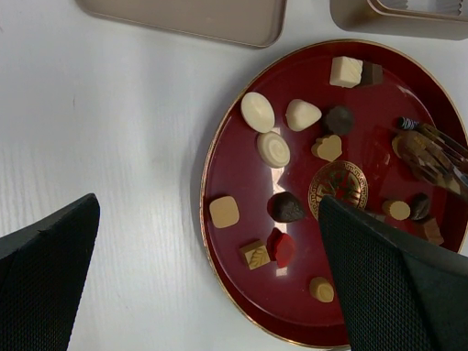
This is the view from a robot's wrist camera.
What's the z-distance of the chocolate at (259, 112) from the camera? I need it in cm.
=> 32.3 cm.
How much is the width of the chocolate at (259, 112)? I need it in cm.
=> 2.8 cm.
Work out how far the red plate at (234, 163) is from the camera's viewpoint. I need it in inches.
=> 13.2 in.
